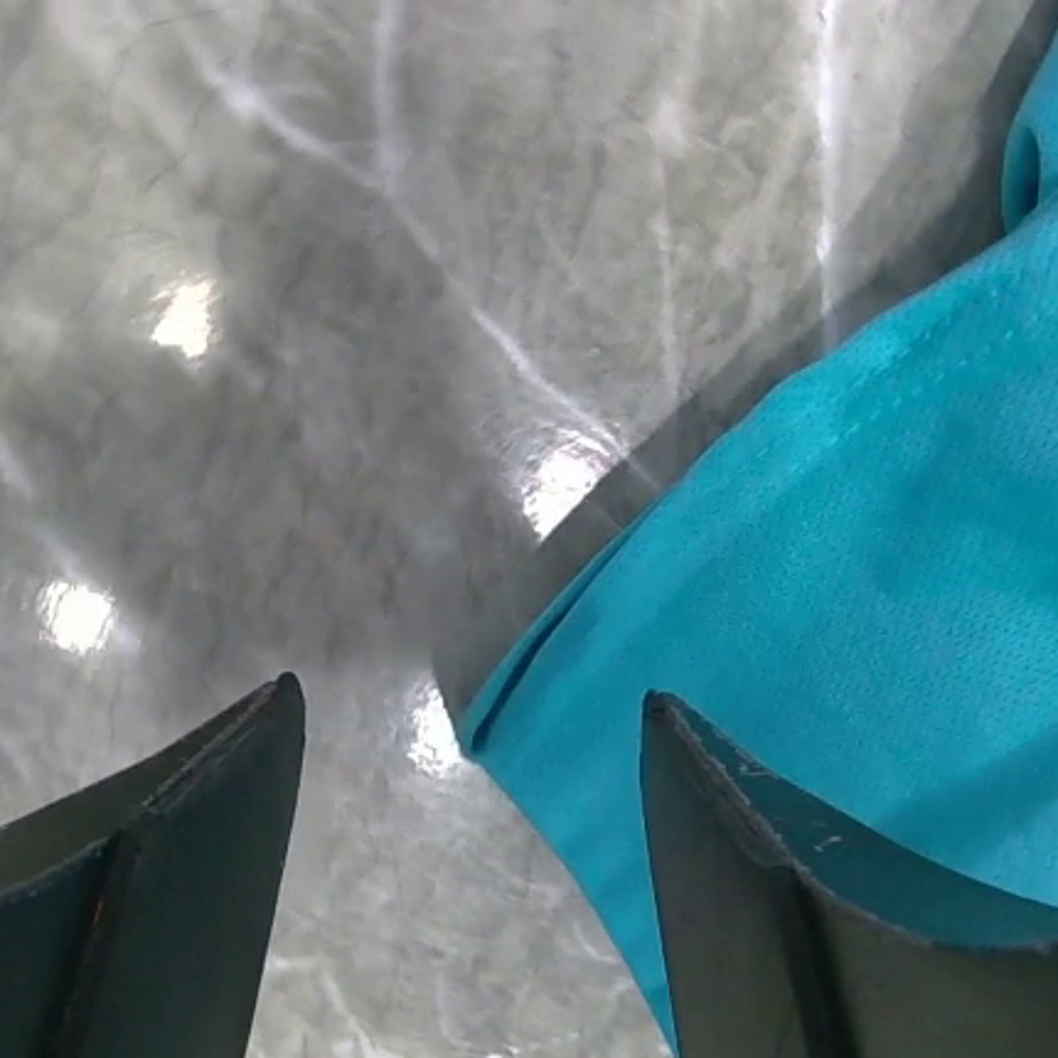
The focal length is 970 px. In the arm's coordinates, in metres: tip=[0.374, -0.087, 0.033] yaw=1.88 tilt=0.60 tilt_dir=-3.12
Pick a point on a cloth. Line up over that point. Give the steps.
Cloth: pixel (955, 618)
Where the gripper would land: (451, 657)
Offset right in the picture ≈ 0.080 m
Offset up in the picture ≈ 0.012 m
Picture right, in the arm's axes = (cos(yaw), sin(yaw)) = (cos(1.88), sin(1.88)) = (-0.304, 0.953)
Picture up, in the arm's axes = (-sin(yaw), cos(yaw)) = (-0.953, -0.304)
Move = offset right × picture right + offset up × picture up = 0.080 × (-0.304, 0.953) + 0.012 × (-0.953, -0.304) = (-0.036, 0.073) m
Target = tip + move = (0.374, -0.087) + (-0.036, 0.073) = (0.338, -0.014) m
Length of the move = √((-0.036)² + 0.073²) = 0.081 m
Already lined up (within 0.02 m)? 0.081 ≥ 0.02, so no
